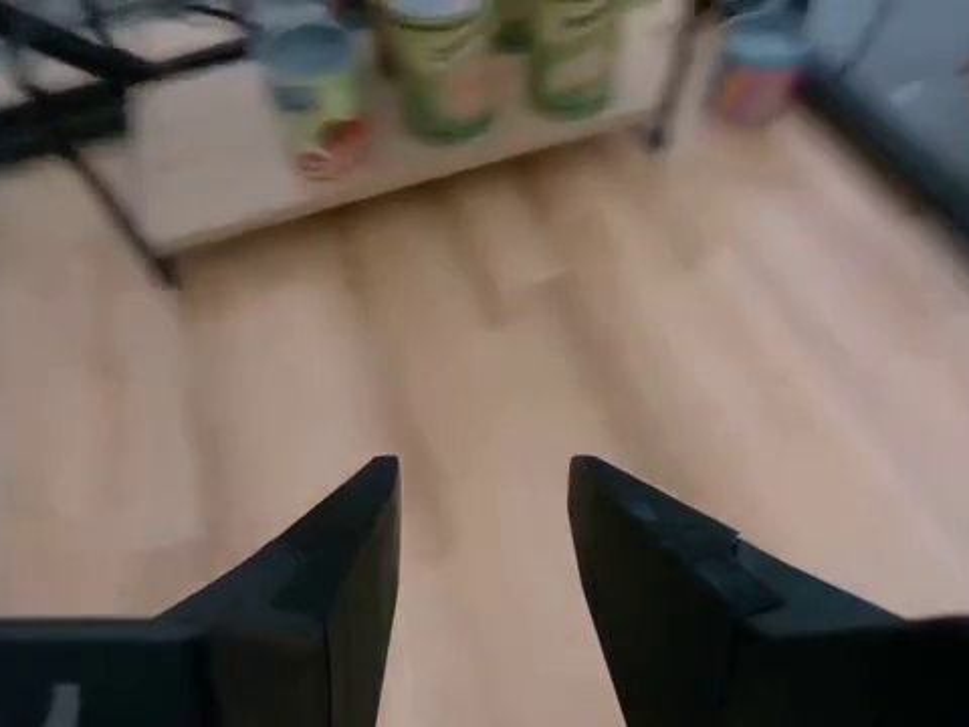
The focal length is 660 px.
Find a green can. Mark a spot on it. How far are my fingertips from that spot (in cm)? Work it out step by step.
Where the fingertips would meet: at (493, 480), depth ≈ 10.9 cm
Green can: at (560, 93), depth ≈ 47.0 cm
Ahead = object depth - fingertip depth = 47.0 - 10.9 = 36.1 cm
Right of the fingertips ≈ 8.3 cm
Down from the fingertips ≈ -21.6 cm
Straight-line distance = √(ahead² + right² + down²) = √(36.1² + 8.3² + (-21.6)²) = 42.9 cm
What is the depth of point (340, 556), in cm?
7.0
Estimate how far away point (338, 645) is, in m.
0.063
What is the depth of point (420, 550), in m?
0.373
